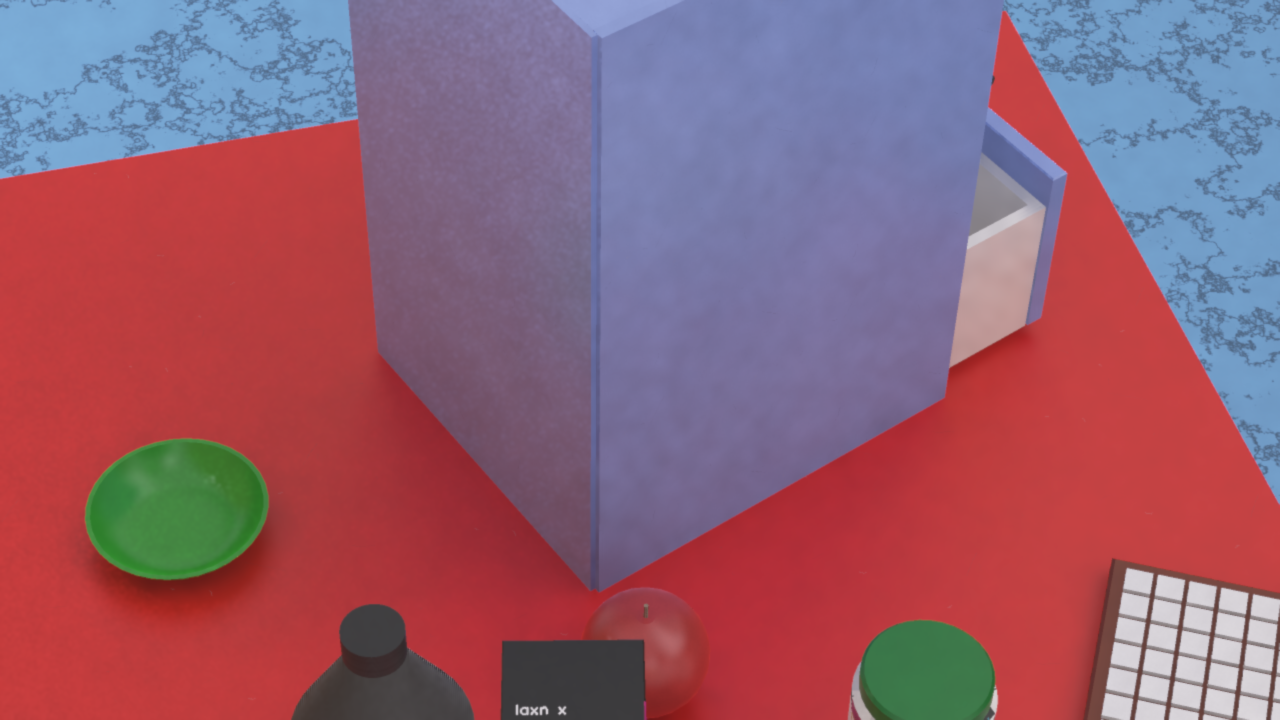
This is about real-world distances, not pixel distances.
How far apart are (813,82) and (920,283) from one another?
0.770 ft

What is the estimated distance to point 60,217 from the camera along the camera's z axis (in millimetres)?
1818

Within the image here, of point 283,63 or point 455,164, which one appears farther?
point 283,63

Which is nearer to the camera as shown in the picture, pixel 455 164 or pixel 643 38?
pixel 643 38

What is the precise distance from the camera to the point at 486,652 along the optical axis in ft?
5.168

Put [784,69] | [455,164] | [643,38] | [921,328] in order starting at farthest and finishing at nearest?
1. [921,328]
2. [455,164]
3. [784,69]
4. [643,38]

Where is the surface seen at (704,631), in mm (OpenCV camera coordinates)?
(37, 156, 1526)

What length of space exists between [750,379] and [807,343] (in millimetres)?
43

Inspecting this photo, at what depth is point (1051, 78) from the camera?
10.910ft

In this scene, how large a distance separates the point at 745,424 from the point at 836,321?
0.270 ft

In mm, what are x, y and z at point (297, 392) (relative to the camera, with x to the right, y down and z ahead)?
(-221, 21, 1713)

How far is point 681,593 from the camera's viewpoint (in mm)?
1607

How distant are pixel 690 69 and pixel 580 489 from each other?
0.310m

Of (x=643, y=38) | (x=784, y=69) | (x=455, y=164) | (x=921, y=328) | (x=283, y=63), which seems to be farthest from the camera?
(x=283, y=63)

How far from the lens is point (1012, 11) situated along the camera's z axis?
341.2 cm

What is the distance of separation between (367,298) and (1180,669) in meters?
0.586

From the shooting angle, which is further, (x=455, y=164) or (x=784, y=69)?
(x=455, y=164)

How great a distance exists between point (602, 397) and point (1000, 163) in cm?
36.1

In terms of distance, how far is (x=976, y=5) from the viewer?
1.460 m

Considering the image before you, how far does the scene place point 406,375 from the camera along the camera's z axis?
1712 millimetres

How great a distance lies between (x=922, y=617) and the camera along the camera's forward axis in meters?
1.598

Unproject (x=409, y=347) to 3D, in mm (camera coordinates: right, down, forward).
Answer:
(-146, -8, 1684)

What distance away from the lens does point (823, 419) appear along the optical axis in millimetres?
1641
